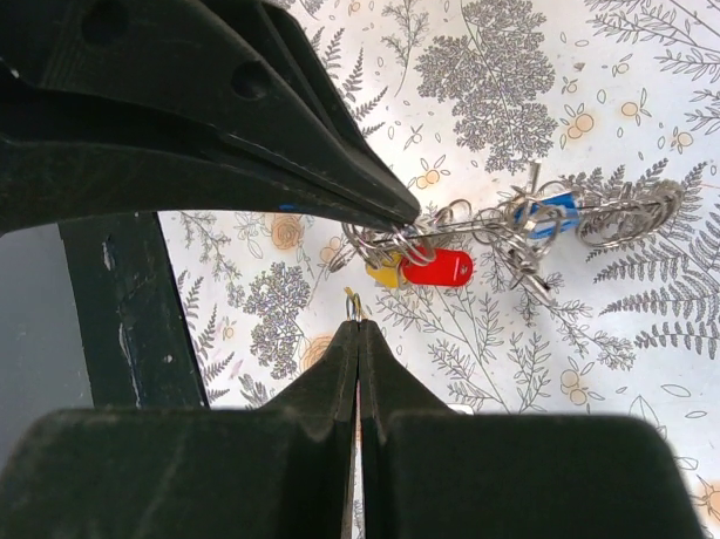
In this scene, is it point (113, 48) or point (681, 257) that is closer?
point (113, 48)

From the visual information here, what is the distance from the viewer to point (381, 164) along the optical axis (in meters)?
0.155

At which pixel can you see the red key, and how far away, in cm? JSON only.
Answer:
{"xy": [440, 267], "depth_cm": 26.9}

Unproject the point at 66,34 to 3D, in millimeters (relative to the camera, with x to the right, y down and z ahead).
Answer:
(-42, -33, 65)

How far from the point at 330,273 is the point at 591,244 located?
16.9 centimetres

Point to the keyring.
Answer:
(627, 212)

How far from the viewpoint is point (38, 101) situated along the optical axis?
0.264ft

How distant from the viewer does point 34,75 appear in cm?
6.6

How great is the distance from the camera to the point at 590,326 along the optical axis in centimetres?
25.1

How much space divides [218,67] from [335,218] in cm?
6.0

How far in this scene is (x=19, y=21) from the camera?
6.2 cm

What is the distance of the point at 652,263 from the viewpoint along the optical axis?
243mm

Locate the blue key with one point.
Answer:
(547, 212)

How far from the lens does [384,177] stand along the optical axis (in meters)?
0.144

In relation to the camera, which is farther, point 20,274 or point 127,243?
point 20,274

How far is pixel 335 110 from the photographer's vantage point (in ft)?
0.502

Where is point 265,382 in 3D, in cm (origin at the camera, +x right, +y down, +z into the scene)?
(-6.9, 8.3, 33.7)

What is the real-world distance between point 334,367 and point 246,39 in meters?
0.094

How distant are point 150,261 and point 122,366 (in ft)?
0.312

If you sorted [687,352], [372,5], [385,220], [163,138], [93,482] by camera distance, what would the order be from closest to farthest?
1. [93,482]
2. [163,138]
3. [385,220]
4. [687,352]
5. [372,5]
